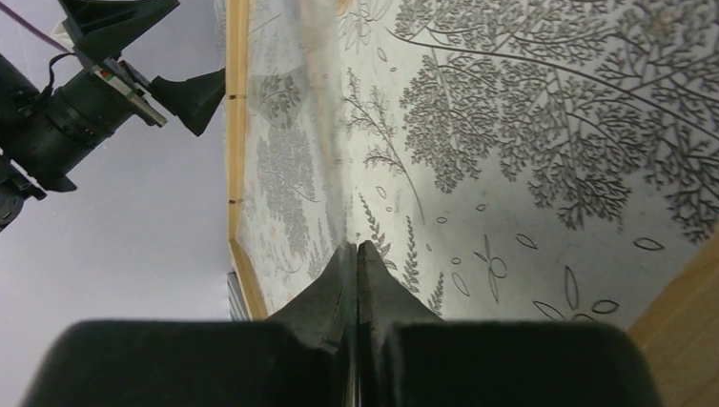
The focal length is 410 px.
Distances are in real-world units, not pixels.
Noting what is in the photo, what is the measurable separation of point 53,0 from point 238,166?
0.306 meters

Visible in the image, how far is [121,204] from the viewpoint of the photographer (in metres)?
0.579

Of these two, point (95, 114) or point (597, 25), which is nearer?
point (597, 25)

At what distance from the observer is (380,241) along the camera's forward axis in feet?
0.635

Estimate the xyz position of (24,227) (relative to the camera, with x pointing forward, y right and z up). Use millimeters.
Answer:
(534, -439, -31)

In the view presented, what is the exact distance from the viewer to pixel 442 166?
0.479 ft

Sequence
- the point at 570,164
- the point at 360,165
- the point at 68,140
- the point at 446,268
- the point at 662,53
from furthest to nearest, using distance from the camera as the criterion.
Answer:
the point at 68,140
the point at 360,165
the point at 446,268
the point at 570,164
the point at 662,53

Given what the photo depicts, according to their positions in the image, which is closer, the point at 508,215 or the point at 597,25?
the point at 597,25

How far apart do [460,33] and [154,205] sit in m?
0.578

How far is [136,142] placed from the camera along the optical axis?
0.564 meters

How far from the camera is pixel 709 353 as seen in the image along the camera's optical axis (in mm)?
78

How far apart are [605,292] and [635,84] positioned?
0.048 metres

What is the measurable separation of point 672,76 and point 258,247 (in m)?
0.399

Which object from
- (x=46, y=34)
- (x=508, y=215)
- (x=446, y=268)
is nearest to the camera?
(x=508, y=215)

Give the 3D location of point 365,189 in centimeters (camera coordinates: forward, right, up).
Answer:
(20.0, 0.3, 0.7)

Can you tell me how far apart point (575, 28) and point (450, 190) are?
0.209 ft

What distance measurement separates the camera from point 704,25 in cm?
7.4

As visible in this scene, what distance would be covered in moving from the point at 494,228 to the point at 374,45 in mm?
97

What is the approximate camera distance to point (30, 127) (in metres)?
0.365

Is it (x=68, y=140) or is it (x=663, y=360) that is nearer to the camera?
(x=663, y=360)

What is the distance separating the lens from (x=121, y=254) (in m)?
0.600

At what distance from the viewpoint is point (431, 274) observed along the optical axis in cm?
16.0

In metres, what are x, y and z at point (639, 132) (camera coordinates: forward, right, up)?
(0.086, 0.059, 0.015)
